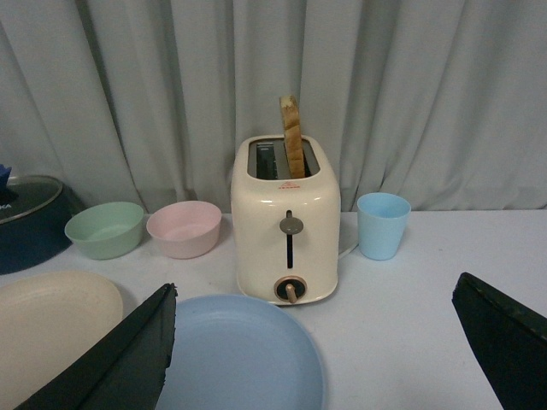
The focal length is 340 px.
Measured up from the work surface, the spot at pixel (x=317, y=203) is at 0.150 meters.
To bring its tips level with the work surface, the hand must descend 0.263 meters.
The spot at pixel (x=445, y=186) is 0.059 meters above the work surface.
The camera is 0.335 meters above the work surface.
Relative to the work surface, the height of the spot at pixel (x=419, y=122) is 0.178 meters.
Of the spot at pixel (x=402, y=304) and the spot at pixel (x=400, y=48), the spot at pixel (x=402, y=304) is lower.
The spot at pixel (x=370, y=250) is 0.017 meters above the work surface.
